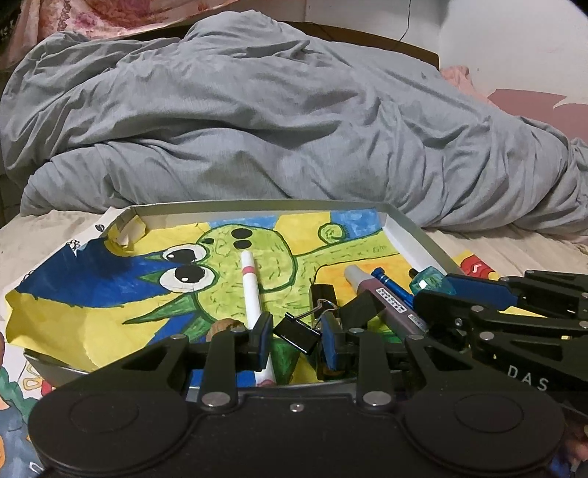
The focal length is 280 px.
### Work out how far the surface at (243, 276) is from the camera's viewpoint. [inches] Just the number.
9.5

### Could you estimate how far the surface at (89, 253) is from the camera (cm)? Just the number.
21.0

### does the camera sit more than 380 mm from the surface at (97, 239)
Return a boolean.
false

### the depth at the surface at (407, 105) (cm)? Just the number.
43.4

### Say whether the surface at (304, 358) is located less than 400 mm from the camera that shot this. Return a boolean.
true

